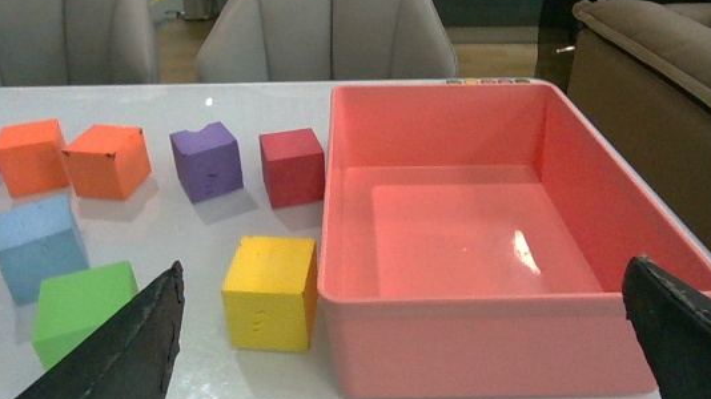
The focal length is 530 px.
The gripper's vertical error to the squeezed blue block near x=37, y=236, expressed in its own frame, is 20.4 centimetres down.
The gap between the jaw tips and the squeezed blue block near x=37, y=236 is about 42.2 centimetres.
